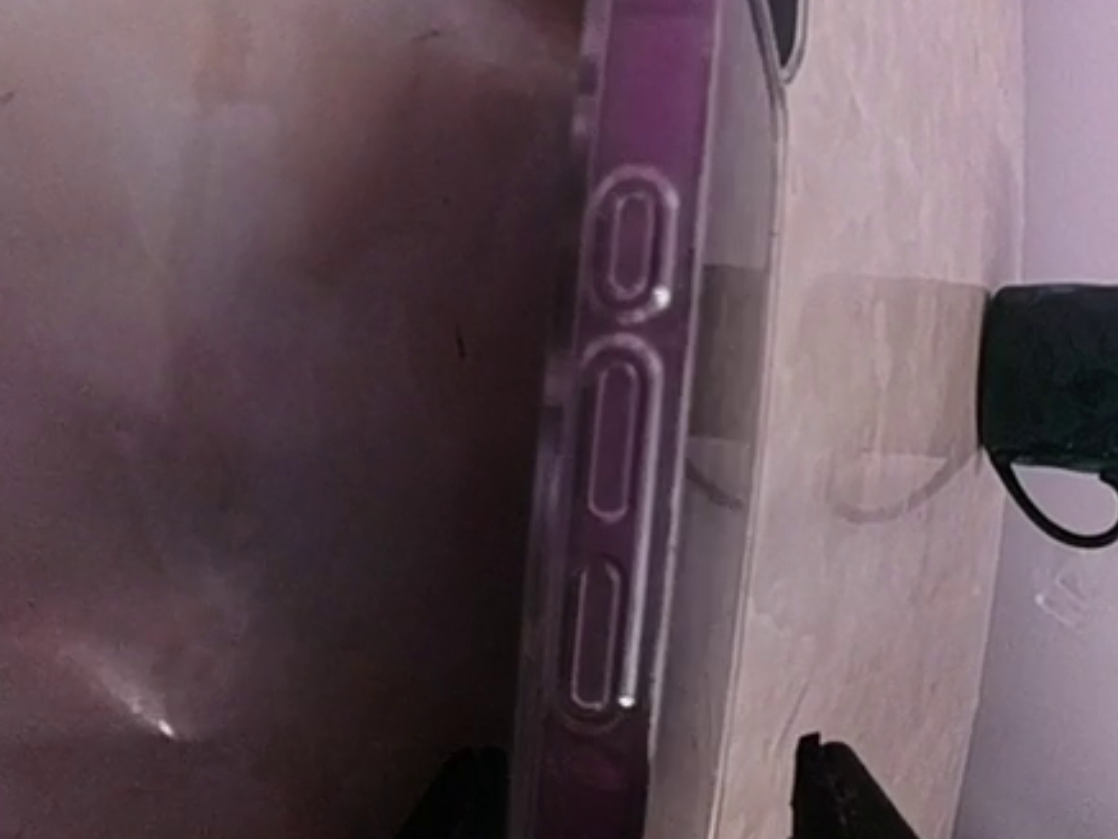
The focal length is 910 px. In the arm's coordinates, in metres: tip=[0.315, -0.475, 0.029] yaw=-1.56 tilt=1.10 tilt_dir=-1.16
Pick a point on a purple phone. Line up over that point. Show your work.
Purple phone: pixel (651, 423)
Spot straight below the gripper: (517, 744)
Offset right in the picture ≈ -0.022 m (measured in the arm's xy plane; from this camera angle, the point appears right of the landing spot)
Offset up in the picture ≈ 0.047 m
Picture right, in the arm's axes = (cos(yaw), sin(yaw)) = (cos(-1.56), sin(-1.56)) = (0.011, -1.000)
Picture up, in the arm's axes = (-sin(yaw), cos(yaw)) = (1.000, 0.011)
Move = offset right * picture right + offset up * picture up = -0.022 * (0.011, -1.000) + 0.047 * (1.000, 0.011) = (0.047, 0.023) m
New position = tip + move = (0.315, -0.475) + (0.047, 0.023) = (0.362, -0.452) m
Length of the move = sqrt(0.047^2 + 0.023^2) = 0.052 m
Lined up before the move (within 0.02 m)? 0.052 >= 0.02, so no
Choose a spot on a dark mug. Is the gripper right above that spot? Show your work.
Dark mug: pixel (1073, 354)
Spot straight below the gripper: (517, 744)
Offset right in the picture ≈ 0.320 m
Offset up in the picture ≈ 0.013 m
Picture right, in the arm's axes = (cos(yaw), sin(yaw)) = (cos(-1.56), sin(-1.56)) = (0.011, -1.000)
Picture up, in the arm's axes = (-sin(yaw), cos(yaw)) = (1.000, 0.011)
Move = offset right * picture right + offset up * picture up = 0.320 * (0.011, -1.000) + 0.013 * (1.000, 0.011) = (0.017, -0.320) m
New position = tip + move = (0.315, -0.475) + (0.017, -0.320) = (0.332, -0.795) m
Length of the move = sqrt(0.017^2 + (-0.320)^2) = 0.320 m
Lined up (within 0.02 m)? 0.320 >= 0.02, so no
